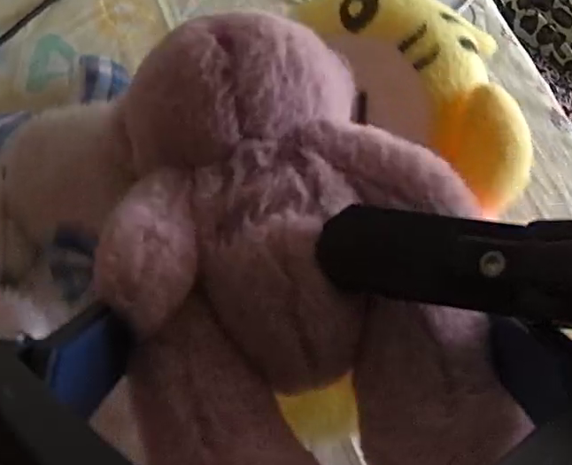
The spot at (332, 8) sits 9.7 in from the camera.
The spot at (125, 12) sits 12.9 in from the camera.
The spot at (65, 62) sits 11.9 in from the camera.
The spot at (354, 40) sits 9.3 in from the camera.
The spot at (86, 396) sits 4.4 in from the camera.
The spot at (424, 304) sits 4.6 in from the camera.
